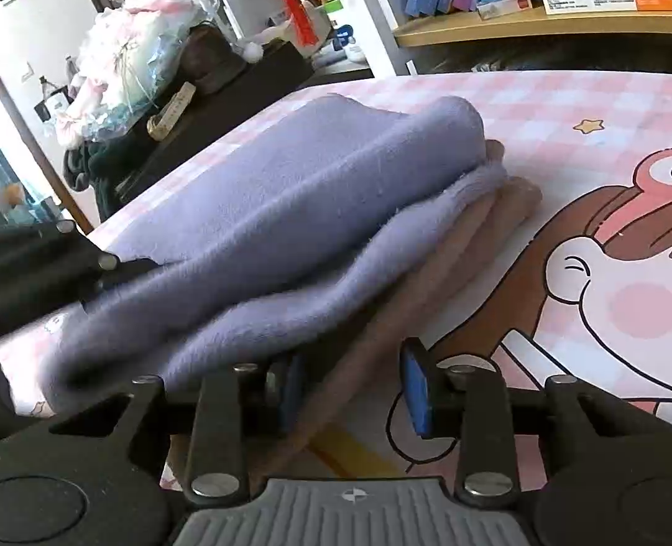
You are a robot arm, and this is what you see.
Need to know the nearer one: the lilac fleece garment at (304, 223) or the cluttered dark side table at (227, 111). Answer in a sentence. The nearer one is the lilac fleece garment.
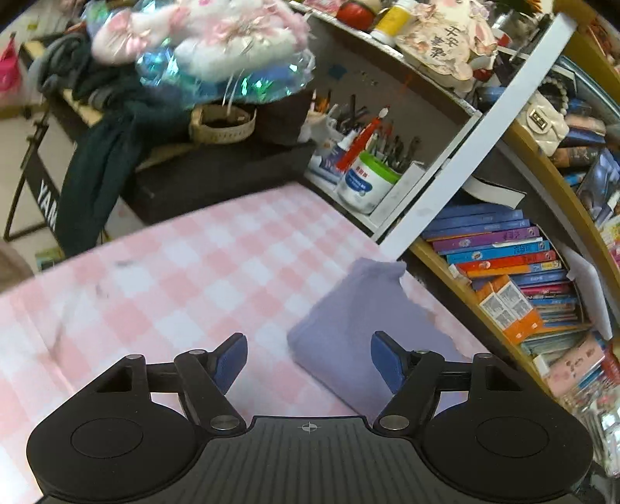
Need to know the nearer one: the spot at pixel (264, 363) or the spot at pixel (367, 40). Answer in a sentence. The nearer one is the spot at pixel (264, 363).
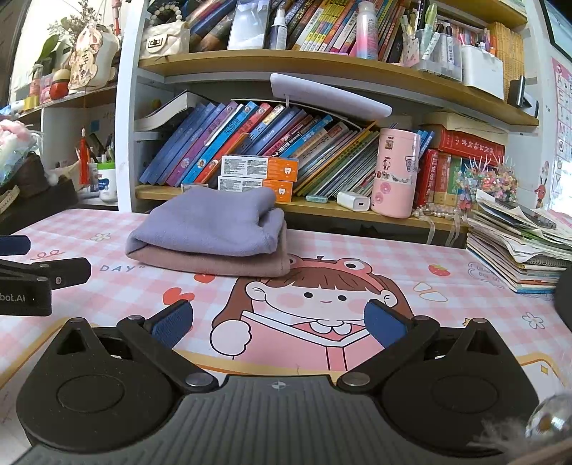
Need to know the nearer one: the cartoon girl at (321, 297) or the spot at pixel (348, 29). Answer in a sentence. The nearer one is the cartoon girl at (321, 297).
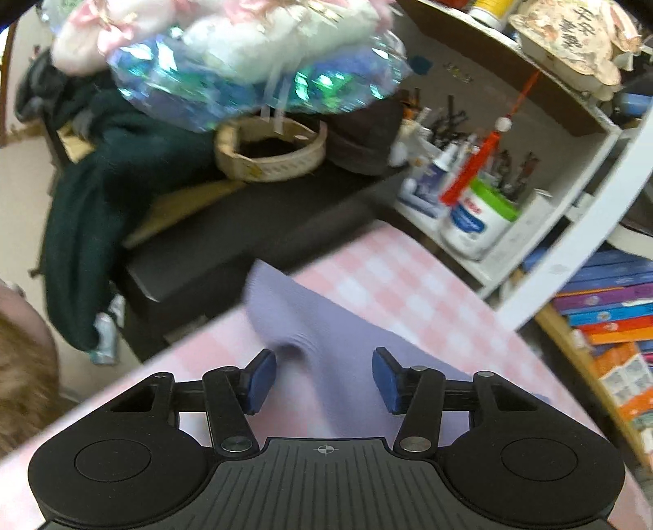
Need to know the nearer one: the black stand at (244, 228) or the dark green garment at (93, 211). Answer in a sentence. The nearer one is the dark green garment.
